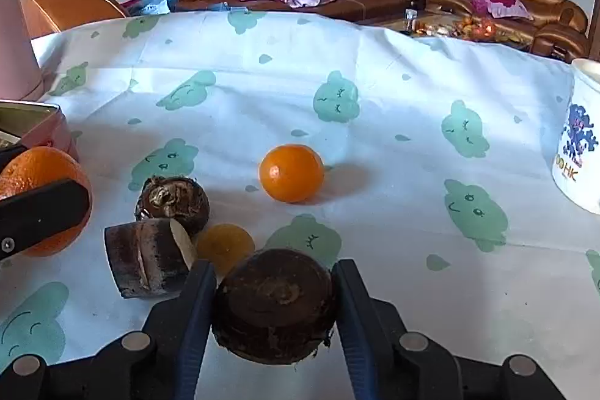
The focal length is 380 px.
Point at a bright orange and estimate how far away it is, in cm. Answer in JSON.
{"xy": [291, 170], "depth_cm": 22.2}
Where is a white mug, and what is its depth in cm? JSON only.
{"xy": [594, 159], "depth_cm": 19.6}
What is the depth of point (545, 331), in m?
0.14
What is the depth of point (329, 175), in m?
0.26
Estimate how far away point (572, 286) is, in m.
0.16
